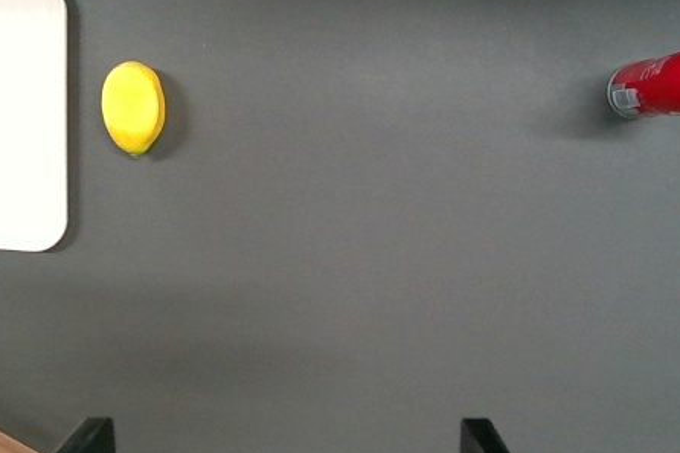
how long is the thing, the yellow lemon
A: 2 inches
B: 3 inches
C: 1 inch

B

